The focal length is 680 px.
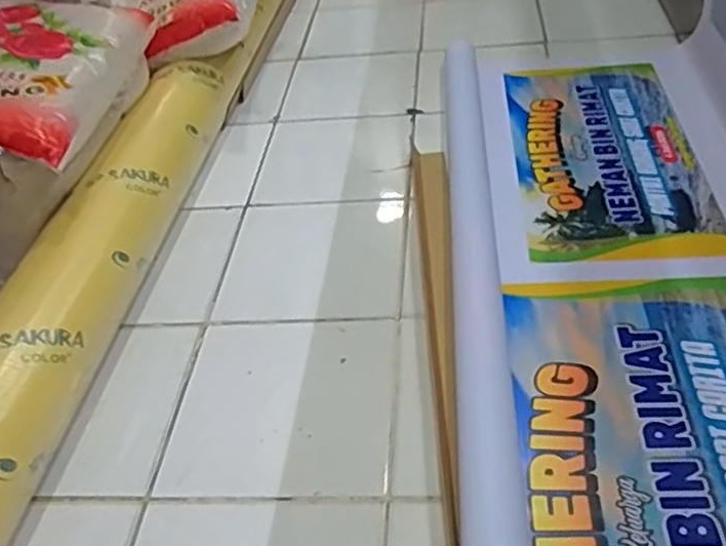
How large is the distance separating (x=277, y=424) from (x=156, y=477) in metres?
0.17

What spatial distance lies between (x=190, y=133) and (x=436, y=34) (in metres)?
0.77

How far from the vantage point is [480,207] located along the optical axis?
1.18m

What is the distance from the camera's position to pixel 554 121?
1391mm

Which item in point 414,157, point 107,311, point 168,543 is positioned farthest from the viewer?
point 414,157

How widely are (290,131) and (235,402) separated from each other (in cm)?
74.1

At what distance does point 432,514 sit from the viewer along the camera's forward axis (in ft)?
2.53

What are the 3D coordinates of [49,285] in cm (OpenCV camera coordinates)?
(-43.9, 2.1, 98.1)

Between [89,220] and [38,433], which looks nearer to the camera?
[38,433]

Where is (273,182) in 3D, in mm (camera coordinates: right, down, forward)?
(-173, -174, 1361)

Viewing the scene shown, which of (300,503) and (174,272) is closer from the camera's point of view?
(300,503)

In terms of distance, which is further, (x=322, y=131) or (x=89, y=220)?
(x=322, y=131)

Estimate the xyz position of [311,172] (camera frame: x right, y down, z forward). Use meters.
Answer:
(-0.099, -0.192, 1.353)

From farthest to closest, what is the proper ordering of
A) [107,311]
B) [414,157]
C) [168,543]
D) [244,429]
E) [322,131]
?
[322,131]
[414,157]
[107,311]
[244,429]
[168,543]

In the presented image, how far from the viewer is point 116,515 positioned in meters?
0.84

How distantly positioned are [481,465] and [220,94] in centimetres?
103.5

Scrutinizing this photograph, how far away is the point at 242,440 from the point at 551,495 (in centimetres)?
40.0

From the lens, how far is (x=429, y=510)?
775 millimetres

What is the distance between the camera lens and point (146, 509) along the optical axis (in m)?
0.83

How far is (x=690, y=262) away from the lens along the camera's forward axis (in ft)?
3.39

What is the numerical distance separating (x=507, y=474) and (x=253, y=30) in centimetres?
130.2

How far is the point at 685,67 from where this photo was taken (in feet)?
4.79

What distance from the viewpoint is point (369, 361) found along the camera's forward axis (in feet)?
3.17
